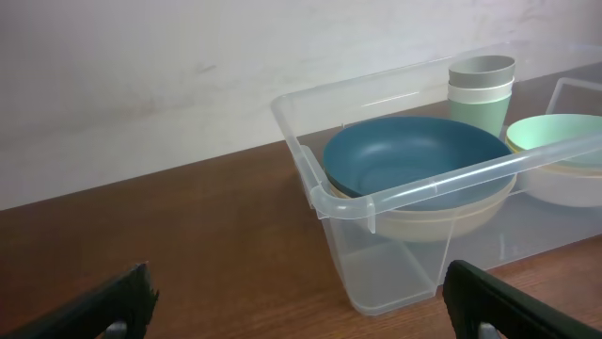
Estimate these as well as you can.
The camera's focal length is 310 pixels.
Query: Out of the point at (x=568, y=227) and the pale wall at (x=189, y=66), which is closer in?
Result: the point at (x=568, y=227)
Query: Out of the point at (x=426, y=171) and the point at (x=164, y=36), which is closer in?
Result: the point at (x=426, y=171)
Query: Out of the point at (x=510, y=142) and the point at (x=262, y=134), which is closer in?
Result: the point at (x=510, y=142)
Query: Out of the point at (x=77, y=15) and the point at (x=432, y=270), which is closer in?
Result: the point at (x=432, y=270)
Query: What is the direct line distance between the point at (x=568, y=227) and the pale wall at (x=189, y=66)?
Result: about 22.3 inches
